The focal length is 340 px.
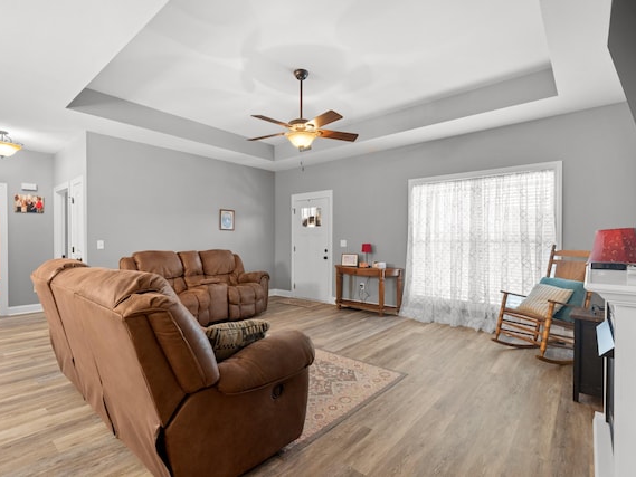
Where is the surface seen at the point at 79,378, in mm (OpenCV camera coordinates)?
(-1671, 981, 2349)

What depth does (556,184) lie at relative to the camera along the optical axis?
3.87 meters

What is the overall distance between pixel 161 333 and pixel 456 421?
1965 millimetres

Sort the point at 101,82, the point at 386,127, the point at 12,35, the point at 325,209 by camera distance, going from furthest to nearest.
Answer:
the point at 325,209 → the point at 386,127 → the point at 101,82 → the point at 12,35

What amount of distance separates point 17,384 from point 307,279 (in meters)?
4.40

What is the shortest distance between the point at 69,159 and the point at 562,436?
6537 millimetres

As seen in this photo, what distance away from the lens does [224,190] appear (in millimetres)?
6189

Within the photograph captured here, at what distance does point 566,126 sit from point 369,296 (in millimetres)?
3446

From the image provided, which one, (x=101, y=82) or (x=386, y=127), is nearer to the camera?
(x=101, y=82)

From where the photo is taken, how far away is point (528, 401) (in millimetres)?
2482

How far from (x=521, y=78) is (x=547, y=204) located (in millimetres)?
1441

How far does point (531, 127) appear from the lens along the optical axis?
4.07 meters

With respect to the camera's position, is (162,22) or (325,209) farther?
(325,209)

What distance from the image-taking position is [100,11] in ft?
7.25

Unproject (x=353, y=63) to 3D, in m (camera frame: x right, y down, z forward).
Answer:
(0.36, -1.75, 3.36)

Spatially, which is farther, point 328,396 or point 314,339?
point 314,339

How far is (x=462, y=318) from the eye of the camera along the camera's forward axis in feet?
14.8

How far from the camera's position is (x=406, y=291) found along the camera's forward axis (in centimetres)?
512

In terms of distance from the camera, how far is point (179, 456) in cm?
140

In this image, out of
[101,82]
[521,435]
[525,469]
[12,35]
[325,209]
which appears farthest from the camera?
[325,209]

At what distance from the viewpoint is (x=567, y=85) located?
3155 millimetres

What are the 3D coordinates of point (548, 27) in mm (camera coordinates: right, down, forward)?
(1595, -1463, 2348)

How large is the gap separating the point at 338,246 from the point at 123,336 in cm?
486
